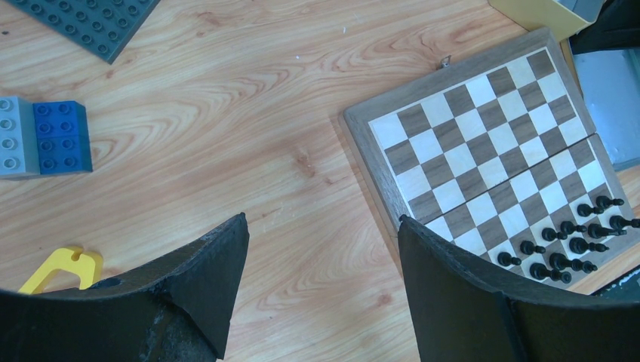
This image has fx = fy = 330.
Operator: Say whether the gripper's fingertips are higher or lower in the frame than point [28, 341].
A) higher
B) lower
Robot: A)
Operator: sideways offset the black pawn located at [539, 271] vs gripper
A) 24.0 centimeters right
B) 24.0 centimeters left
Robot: A)
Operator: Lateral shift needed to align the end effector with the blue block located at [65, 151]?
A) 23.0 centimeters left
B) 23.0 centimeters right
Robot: A)
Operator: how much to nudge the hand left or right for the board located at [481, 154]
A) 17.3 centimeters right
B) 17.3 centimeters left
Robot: A)
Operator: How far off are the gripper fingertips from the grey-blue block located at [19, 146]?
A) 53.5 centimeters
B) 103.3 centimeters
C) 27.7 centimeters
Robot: C)
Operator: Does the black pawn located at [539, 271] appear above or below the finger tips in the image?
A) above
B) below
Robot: B)
